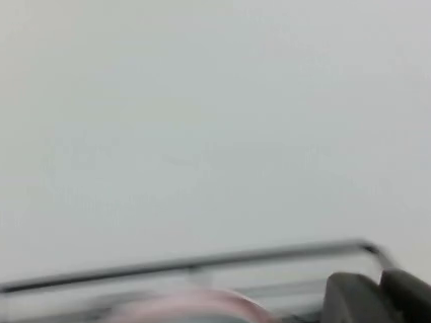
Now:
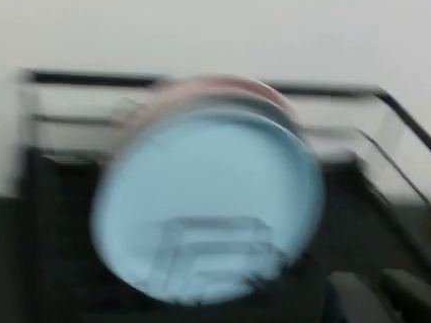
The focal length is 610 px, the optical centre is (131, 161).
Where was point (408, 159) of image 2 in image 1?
hidden
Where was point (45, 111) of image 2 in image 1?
[14, 317]
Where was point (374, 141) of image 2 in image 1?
hidden
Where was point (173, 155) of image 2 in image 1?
out of view
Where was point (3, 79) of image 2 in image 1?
out of view
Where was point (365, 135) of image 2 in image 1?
hidden
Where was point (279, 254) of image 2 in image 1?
out of view
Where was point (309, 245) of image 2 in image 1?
out of view
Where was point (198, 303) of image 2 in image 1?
out of view
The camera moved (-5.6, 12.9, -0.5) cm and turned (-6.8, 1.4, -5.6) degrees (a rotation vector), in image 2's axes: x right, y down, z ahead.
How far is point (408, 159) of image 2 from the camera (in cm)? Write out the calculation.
In image 1: hidden, so can't triangulate
Depth by eye ~ 77.8 cm
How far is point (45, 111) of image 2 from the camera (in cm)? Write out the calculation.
In image 1: (14, 317)
Lens distortion: small
With the camera's turn undone = (14, 317) rotated by (6.8, -1.4, 5.6) degrees = (-10, 230)
Shift in y = 230 - 111 = 119 px
Pixels from centre = 230 - 161 = 69 px
Depth = (focal length * move down - pixels from centre * move ahead) / shift = (610 * 12.9 - 69 * (-0.5)) / 119 = (7869 - (-34.5)) / 119 = 7903.5 / 119 = 66.4 cm
